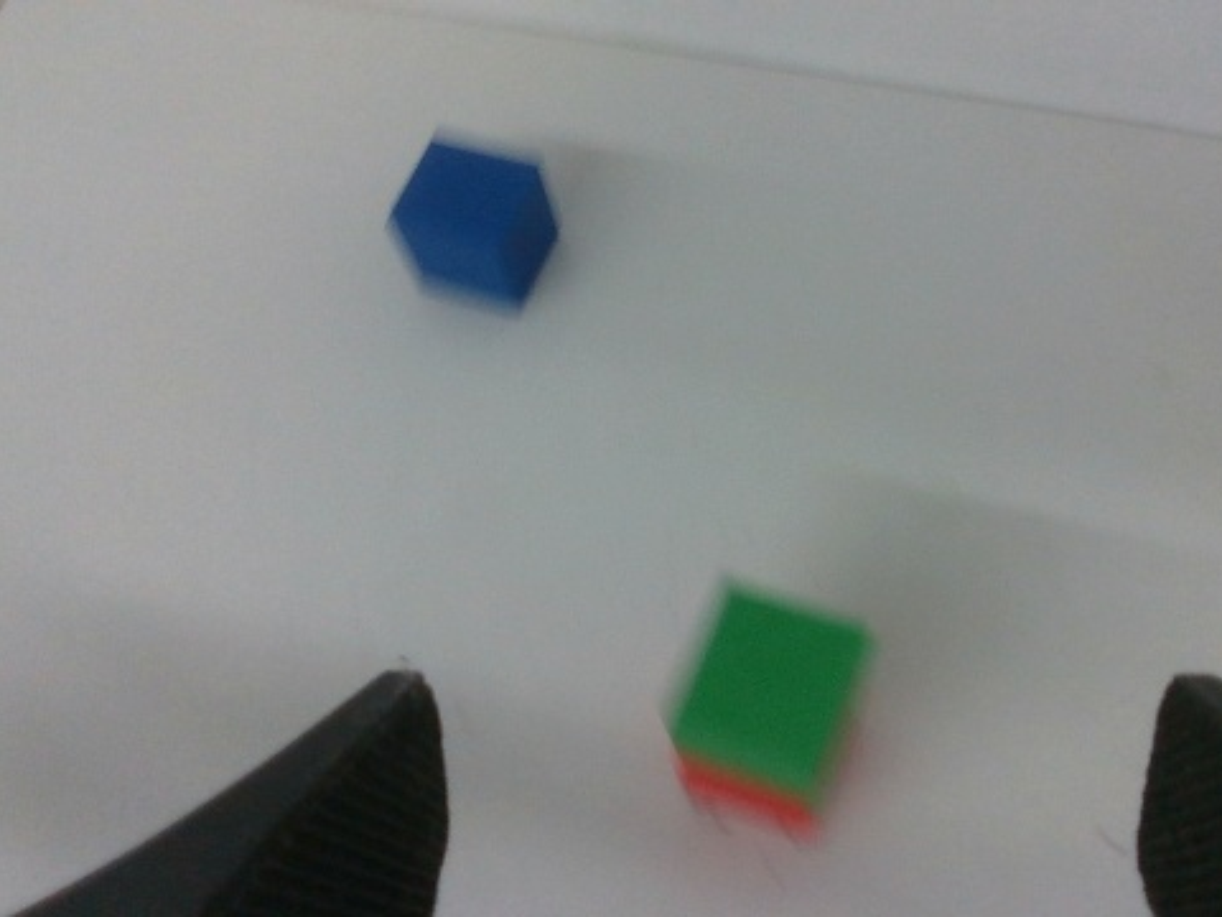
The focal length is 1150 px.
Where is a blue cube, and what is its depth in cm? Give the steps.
Location: (477, 225)
Endpoints: (398, 199), (550, 243)
Size in pixels = sqrt((550 - 398)^2 + (243 - 199)^2) = 158 px
Physical size ≈ 6.8 cm
Depth = focal length * physical size / size in pixels = 1150 * 6.8 / 158 = 49.5 cm
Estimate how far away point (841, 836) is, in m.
0.42
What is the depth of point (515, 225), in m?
0.48
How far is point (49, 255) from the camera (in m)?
0.53
